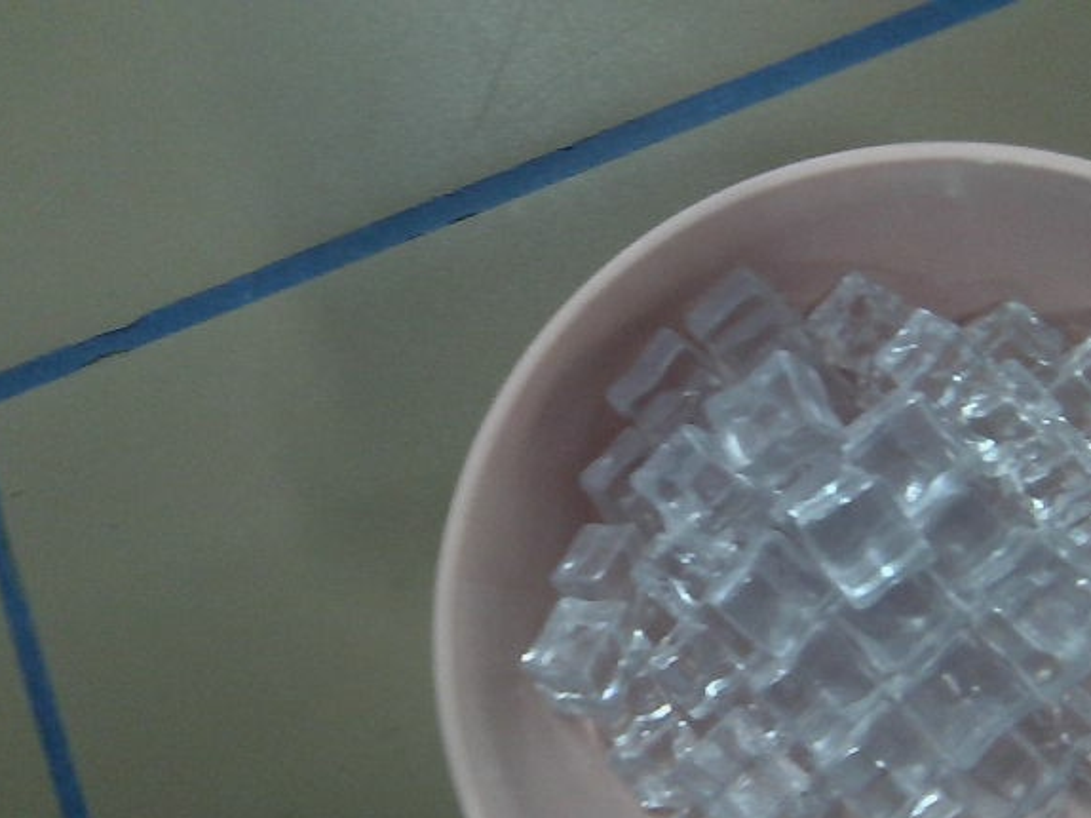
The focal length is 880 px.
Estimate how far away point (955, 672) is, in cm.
20.7
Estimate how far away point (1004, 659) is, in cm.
20.7
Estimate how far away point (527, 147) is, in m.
0.29
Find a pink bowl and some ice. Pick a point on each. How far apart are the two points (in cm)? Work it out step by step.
Pink bowl: at (968, 227), depth ≈ 19.7 cm
Ice: at (854, 527), depth ≈ 20.8 cm
Gap in the image plane ≈ 7.2 cm
Depth gap = 20.8 - 19.7 = 1.1 cm
Straight-line distance = √(gap in the image plane² + depth gap²) = √(7.2² + 1.1²) = 7.3 cm
